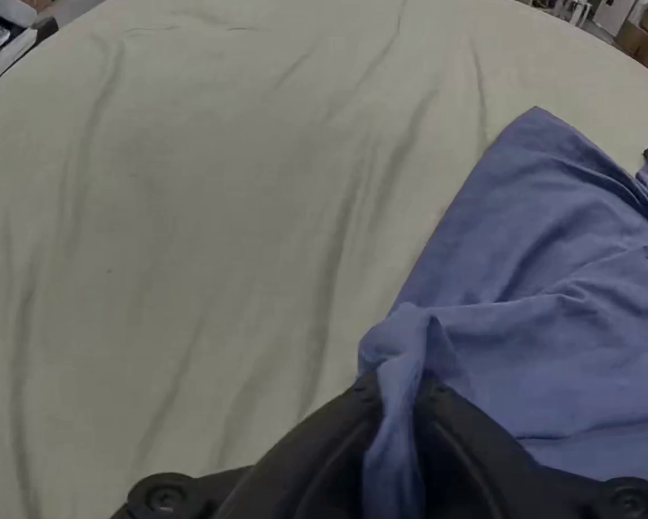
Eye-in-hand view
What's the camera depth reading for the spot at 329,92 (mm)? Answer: 298 mm
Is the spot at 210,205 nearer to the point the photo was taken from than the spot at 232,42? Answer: yes
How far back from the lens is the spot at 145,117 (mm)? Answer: 283 mm
